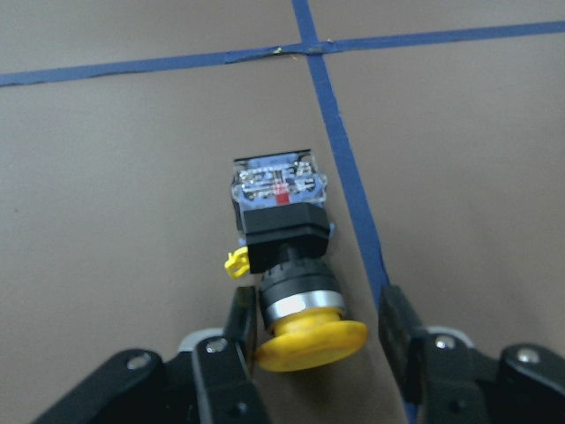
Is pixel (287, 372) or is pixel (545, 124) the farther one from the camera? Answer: pixel (545, 124)
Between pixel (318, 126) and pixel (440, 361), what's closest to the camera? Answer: pixel (440, 361)
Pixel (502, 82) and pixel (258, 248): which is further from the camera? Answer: pixel (502, 82)
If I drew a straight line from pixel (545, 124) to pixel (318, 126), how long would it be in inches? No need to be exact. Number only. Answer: 5
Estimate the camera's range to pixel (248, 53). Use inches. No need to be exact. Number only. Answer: 10
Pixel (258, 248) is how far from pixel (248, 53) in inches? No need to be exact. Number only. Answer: 6
